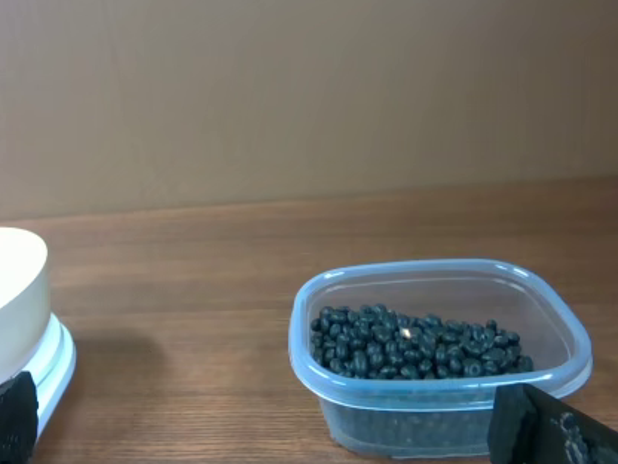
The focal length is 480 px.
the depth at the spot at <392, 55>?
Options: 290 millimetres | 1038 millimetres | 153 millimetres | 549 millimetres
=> 549 millimetres
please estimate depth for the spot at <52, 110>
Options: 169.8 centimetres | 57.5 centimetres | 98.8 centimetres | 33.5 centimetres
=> 57.5 centimetres
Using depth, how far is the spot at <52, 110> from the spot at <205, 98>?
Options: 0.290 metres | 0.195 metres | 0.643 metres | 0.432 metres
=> 0.195 metres
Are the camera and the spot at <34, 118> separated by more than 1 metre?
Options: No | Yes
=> No
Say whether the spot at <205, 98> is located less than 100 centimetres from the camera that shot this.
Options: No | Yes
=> Yes
